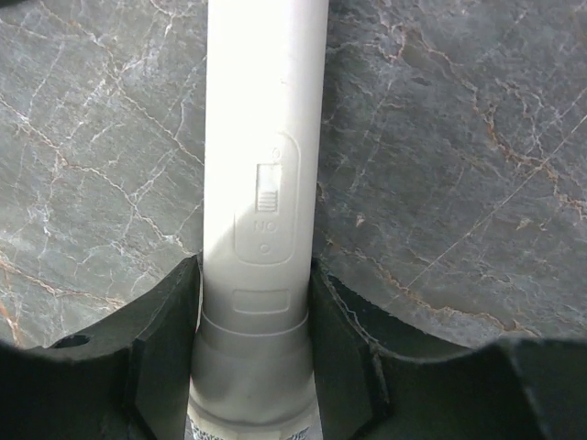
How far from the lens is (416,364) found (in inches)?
1.98

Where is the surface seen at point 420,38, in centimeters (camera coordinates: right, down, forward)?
(3.9, -5.7, 12.8)

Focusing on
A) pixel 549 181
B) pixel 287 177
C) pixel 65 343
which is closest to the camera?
pixel 65 343

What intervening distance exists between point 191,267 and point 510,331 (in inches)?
5.01

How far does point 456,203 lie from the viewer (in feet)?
0.479

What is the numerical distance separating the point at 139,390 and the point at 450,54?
12.9cm

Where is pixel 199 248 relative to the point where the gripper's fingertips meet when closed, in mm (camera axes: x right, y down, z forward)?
(-21, -6, 3)

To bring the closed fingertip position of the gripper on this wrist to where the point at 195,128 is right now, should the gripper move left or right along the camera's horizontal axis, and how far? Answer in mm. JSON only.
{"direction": "left", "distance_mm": 19}

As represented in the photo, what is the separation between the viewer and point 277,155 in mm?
114

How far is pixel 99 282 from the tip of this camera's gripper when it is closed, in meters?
0.066

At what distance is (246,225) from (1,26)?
108mm

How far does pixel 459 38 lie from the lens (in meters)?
0.128

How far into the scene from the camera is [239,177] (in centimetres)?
11.4

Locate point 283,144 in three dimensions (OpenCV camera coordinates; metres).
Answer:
(-0.003, -0.022, 0.114)

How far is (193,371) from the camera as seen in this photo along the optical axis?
12.3cm

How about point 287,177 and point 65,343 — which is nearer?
point 65,343

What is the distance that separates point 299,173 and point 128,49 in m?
0.072

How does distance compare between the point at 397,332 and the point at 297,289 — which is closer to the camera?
the point at 397,332

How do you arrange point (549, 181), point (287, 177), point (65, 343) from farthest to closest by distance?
point (549, 181), point (287, 177), point (65, 343)

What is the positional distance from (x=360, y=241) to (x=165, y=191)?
75mm

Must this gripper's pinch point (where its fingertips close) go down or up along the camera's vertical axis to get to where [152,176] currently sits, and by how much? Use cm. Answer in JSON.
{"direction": "up", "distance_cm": 3.3}

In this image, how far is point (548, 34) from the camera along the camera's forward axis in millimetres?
128

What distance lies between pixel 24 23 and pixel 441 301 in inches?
7.08

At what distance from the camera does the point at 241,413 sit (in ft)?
0.400

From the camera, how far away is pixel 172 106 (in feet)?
0.439

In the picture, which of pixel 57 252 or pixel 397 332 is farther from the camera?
pixel 57 252

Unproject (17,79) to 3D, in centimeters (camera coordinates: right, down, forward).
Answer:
(-9.7, -5.0, 13.0)
